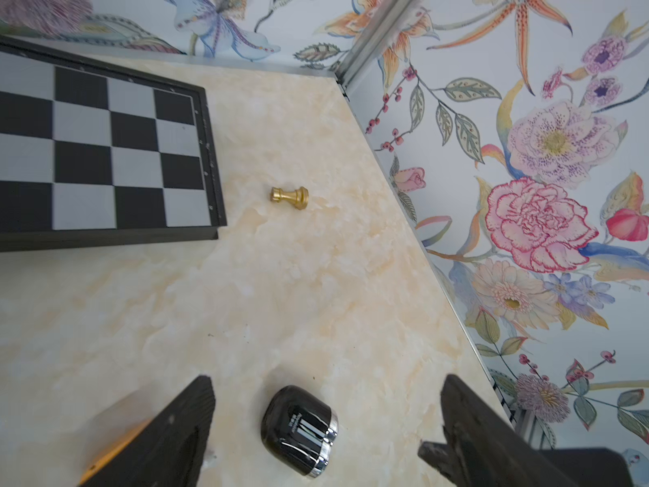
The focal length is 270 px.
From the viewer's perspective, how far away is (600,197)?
37.6 cm

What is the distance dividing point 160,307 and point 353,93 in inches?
21.86

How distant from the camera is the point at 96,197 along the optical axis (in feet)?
0.723

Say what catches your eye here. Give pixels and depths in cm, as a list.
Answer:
- chessboard (69, 139): 22.3 cm

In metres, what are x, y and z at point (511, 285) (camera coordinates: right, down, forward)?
(0.340, 0.070, 0.492)

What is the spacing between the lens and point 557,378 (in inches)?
19.02

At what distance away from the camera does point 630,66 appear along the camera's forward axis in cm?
32.3

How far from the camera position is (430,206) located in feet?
1.825

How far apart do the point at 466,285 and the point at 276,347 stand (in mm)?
424

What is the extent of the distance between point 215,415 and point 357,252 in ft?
0.841

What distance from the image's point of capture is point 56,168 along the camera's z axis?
0.695 feet

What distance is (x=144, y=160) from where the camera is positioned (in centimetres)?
24.9

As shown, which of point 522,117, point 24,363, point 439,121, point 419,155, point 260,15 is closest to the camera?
point 24,363

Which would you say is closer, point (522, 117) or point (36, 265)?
point (36, 265)

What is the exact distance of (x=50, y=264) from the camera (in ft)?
0.726

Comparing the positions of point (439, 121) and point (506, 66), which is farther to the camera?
point (439, 121)

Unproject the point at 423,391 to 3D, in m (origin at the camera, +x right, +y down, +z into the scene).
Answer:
(0.142, 0.198, 0.394)

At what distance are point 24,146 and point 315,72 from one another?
455mm
